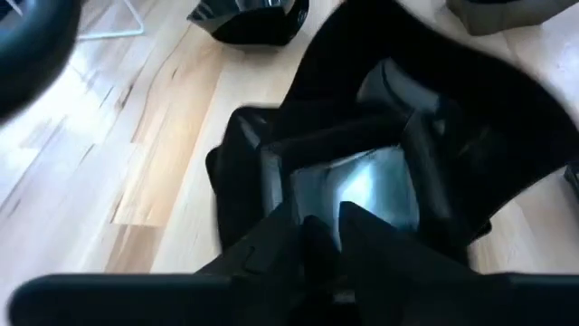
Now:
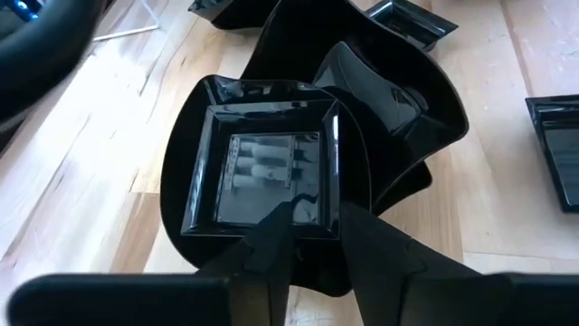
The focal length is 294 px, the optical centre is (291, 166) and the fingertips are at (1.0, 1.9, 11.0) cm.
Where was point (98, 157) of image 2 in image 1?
[68, 178]
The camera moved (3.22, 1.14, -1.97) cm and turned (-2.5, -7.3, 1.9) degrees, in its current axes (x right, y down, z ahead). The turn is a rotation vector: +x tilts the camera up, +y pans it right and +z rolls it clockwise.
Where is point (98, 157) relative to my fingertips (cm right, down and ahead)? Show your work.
Match in image 1: (68, 178)
Lens distortion: small
With the camera's turn undone = (68, 178) rotated by (2.5, 7.3, -1.9) degrees = (123, 171)
Parallax in x = 123 - 98 = 25 px
Pixels from centre = 123 - 291 = -168 px
Depth = (focal length × move right - pixels from centre × move ahead) / parallax = (294 × 3.22 - (-168) × (-1.97)) / 25 = (946.68 - 330.96) / 25 = 615.72 / 25 = 24.6 cm
Right of the camera ≈ -16.4 cm
Down from the camera ≈ -0.8 cm
From the fingertips = (right, down, depth) - fingertips = (-16.4, -0.8, 24.6) - (1.0, 1.9, 11.0) = (-17.4, -2.7, 13.6) cm
If I closed now, would that point be between the fingertips? no
